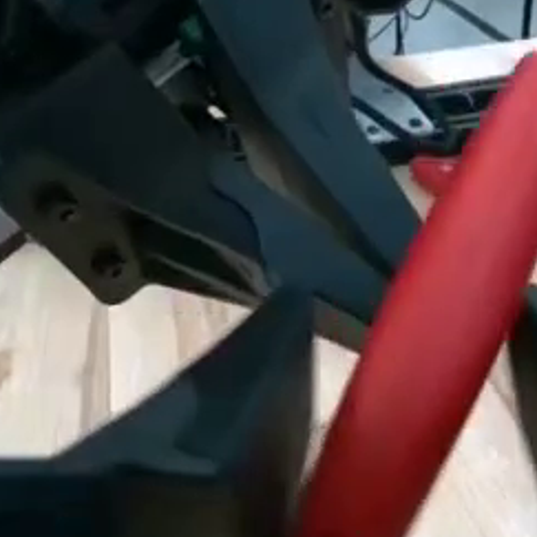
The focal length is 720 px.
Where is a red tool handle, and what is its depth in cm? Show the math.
Pixel: (454, 301)
Edges: (385, 296), (496, 352)
Span in pixels = √((496 - 385)² + (352 - 296)²) = 124 px
Real span ≈ 1.4 cm
Distance = focal length · real span / span in pixels = 720 · 1.4 / 124 = 8.1 cm
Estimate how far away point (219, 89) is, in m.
0.137
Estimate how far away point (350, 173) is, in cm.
11.8
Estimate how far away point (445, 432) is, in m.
0.077
